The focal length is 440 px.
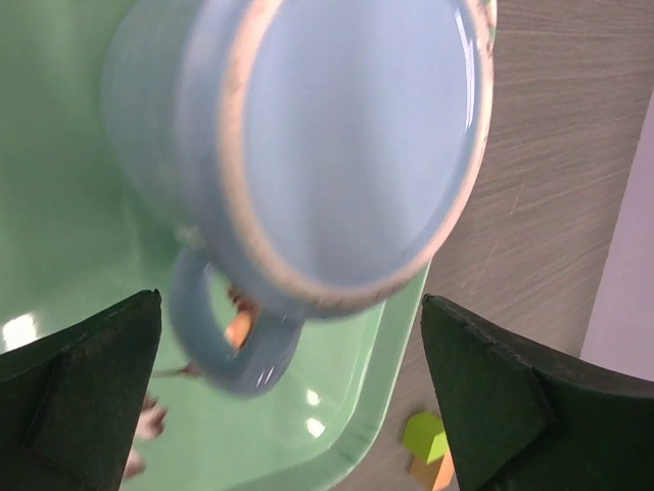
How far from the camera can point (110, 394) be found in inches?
4.16

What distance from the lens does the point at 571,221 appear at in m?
0.44

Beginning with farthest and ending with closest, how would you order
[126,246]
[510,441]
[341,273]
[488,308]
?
[488,308] > [126,246] > [341,273] > [510,441]

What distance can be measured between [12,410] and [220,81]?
6.6 centimetres

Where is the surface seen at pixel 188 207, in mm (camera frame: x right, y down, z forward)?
(-28, -8, 89)

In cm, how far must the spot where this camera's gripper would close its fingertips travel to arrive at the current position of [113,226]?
6.9

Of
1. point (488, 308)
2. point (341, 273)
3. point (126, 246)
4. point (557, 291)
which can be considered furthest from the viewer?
point (557, 291)

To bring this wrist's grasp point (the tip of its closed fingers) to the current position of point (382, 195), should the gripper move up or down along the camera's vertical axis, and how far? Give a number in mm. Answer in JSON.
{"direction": "up", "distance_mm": 31}

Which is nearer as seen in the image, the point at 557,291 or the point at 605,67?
the point at 605,67

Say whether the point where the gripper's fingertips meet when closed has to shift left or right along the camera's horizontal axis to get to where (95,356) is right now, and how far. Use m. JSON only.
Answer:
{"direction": "left", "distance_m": 0.040}

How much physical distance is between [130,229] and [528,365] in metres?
0.14

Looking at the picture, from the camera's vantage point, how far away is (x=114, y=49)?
0.13 meters

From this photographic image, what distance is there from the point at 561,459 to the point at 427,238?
0.231 ft

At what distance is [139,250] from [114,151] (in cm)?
3.8

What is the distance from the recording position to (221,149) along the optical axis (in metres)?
0.08

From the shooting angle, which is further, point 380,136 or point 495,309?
point 495,309

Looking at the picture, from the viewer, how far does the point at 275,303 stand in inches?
4.14

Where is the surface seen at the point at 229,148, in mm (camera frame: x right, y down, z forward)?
(-18, -18, 82)

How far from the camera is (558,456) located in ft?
0.24

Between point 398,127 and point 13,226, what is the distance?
0.12 m

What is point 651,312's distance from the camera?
21.00 inches

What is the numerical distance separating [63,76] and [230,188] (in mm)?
89

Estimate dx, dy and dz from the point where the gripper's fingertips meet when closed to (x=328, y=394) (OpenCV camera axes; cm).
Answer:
(1.3, 7.1, 11.9)

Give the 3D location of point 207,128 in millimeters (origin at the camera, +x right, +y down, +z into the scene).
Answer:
(-22, -22, 80)

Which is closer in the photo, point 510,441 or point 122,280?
point 510,441

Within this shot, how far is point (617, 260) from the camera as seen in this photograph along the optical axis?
541 mm

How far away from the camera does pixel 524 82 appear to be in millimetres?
309
